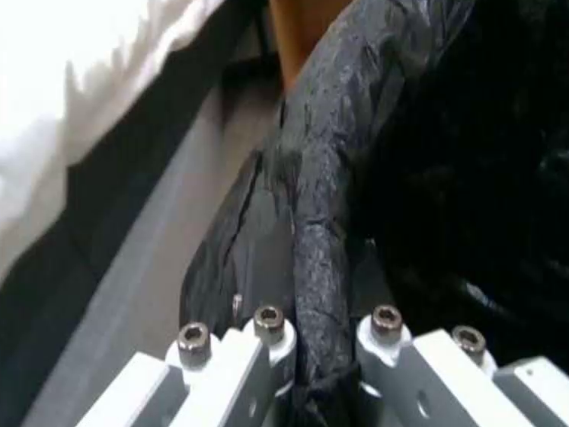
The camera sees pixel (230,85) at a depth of 1.306 meters.
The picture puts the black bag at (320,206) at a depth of 0.110 meters.
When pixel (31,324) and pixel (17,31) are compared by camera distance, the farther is pixel (31,324).
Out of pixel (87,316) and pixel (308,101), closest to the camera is pixel (308,101).
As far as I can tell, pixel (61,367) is 0.367 meters from the camera.
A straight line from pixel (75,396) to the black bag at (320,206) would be 0.355 meters long.
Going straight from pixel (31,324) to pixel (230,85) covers 1.055 meters.
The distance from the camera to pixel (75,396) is 0.354 meters.
